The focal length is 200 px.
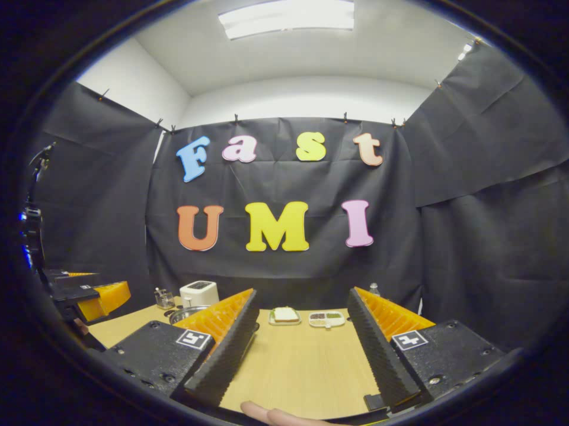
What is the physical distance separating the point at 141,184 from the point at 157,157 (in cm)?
26.6

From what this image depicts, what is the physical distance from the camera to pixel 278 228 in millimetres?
1099

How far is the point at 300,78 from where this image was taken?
169.3 centimetres

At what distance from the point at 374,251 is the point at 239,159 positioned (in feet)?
3.580

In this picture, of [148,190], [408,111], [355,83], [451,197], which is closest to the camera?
[451,197]

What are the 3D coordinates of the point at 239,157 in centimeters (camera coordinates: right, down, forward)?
(-31.2, -42.8, 122.0)

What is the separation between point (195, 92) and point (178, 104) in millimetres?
324

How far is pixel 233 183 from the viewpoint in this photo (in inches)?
46.57

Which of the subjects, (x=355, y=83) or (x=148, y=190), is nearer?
(x=148, y=190)

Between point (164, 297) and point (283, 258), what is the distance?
28.19 inches

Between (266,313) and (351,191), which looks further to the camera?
(351,191)

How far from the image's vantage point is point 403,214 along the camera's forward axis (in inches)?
39.91

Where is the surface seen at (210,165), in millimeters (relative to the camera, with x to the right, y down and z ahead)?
(-513, -368, 1202)

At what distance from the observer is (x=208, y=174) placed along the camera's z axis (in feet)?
3.896

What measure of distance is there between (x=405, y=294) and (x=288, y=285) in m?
0.731

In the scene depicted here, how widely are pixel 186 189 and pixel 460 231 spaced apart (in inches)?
63.34

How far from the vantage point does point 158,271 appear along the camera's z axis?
994 mm

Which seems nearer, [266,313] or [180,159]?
[266,313]

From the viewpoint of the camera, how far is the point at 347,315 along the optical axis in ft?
2.447

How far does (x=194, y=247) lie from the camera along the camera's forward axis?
105.9cm

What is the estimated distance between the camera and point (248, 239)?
1.091 m

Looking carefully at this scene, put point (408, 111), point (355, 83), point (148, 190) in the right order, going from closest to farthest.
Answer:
point (148, 190)
point (408, 111)
point (355, 83)

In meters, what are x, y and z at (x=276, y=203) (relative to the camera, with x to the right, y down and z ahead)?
(-0.048, -0.062, 1.136)
